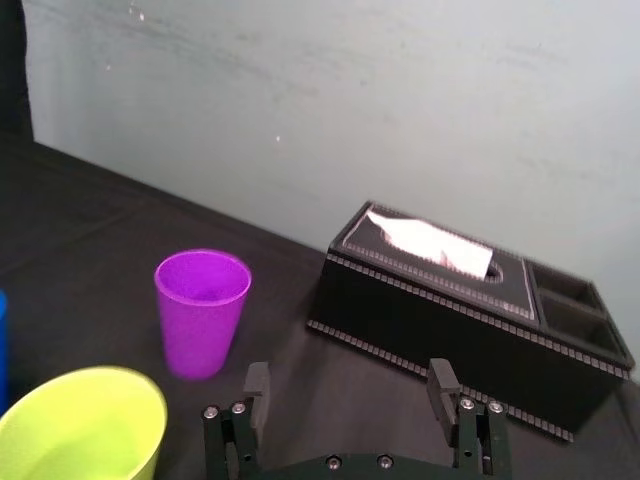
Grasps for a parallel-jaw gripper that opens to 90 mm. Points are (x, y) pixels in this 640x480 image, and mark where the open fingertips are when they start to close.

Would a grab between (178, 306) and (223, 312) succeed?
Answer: No

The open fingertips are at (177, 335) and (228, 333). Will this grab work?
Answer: No

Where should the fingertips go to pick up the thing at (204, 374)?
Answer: [[138, 305], [260, 311]]

